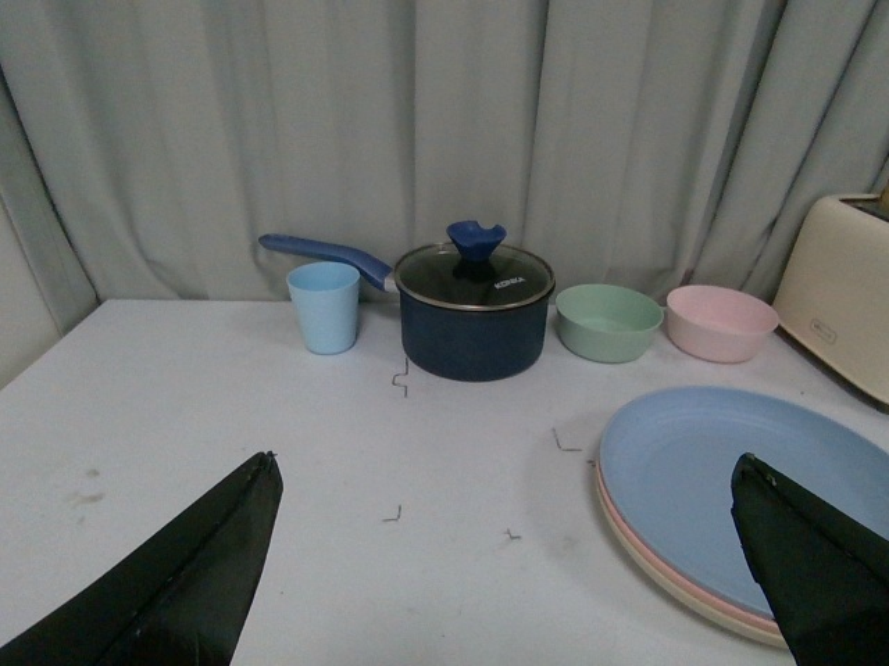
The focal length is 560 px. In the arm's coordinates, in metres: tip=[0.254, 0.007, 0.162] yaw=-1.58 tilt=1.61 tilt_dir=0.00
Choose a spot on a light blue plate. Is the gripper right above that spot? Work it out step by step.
Light blue plate: at (674, 443)
Where the gripper would land: below the image
Gap right in the image ≈ 0.196 m
Gap up in the image ≈ 0.300 m
Image right, in the arm's axes = (cos(yaw), sin(yaw)) = (cos(-1.58), sin(-1.58)) = (-0.009, -1.000)
Image up, in the arm's axes = (-sin(yaw), cos(yaw)) = (1.000, -0.009)
Move = gap right × image right + gap up × image up = 0.196 × (-0.009, -1.000) + 0.300 × (1.000, -0.009) = (0.298, -0.199) m
Target = tip + move = (0.254, 0.007) + (0.298, -0.199) = (0.552, -0.192) m
Distance to move = √(0.298² + (-0.199)²) = 0.358 m
Lined up (within 0.02 m)? 0.358 ≥ 0.02, so no
